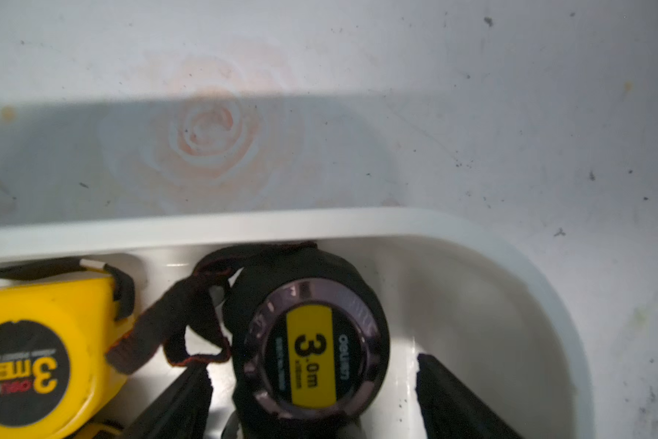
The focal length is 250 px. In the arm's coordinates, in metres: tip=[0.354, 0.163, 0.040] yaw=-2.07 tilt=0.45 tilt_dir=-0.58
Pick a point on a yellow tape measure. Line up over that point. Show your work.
Yellow tape measure: at (25, 341)
Going straight down, the gripper lands at: (306, 365)
Gap right in the image ≈ -0.100 m
Gap up in the image ≈ 0.012 m
Image right, in the arm's axes = (cos(yaw), sin(yaw)) = (cos(-2.07), sin(-2.07)) = (-0.479, -0.878)
Image up, in the arm's axes = (-sin(yaw), cos(yaw)) = (0.878, -0.479)
Move = gap right × image right + gap up × image up = -0.100 × (-0.479, -0.878) + 0.012 × (0.878, -0.479) = (0.058, 0.082) m
New position = tip + move = (0.354, 0.163) + (0.058, 0.082) = (0.412, 0.245) m
Length of the move = √(0.058² + 0.082²) = 0.100 m
Lined up before moving (within 0.02 m)? 0.100 ≥ 0.02, so no
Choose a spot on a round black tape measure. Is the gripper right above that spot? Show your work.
Round black tape measure: at (314, 341)
Going straight down, the gripper lands at: (306, 365)
Gap right in the image ≈ 0.001 m
Gap up in the image ≈ 0.014 m
Image right, in the arm's axes = (cos(yaw), sin(yaw)) = (cos(-2.07), sin(-2.07)) = (-0.479, -0.878)
Image up, in the arm's axes = (-sin(yaw), cos(yaw)) = (0.878, -0.479)
Move = gap right × image right + gap up × image up = 0.001 × (-0.479, -0.878) + 0.014 × (0.878, -0.479) = (0.012, -0.008) m
New position = tip + move = (0.354, 0.163) + (0.012, -0.008) = (0.366, 0.155) m
Length of the move = √(0.012² + (-0.008)²) = 0.014 m
Lined up (within 0.02 m)? 0.014 < 0.02, so yes
